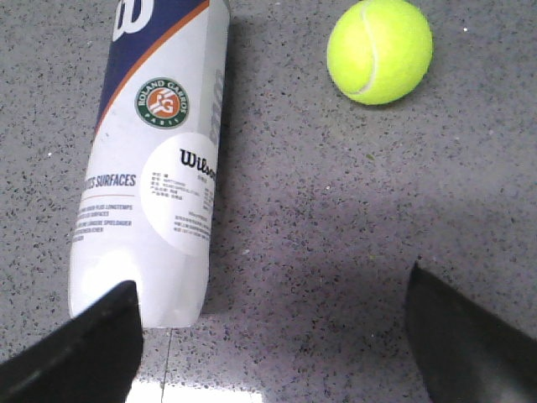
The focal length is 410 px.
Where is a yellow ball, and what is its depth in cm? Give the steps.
Position in the image: (379, 52)
Edges: (327, 52), (431, 52)
Span in the image = 431 - 327 = 104 px
Physical span: about 6.5 cm
Distance from the camera = focal length * physical span / span in the image = 410 * 6.5 / 104 = 25.6 cm
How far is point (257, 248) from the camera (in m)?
0.27
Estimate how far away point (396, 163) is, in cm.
28.8
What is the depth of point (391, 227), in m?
0.28
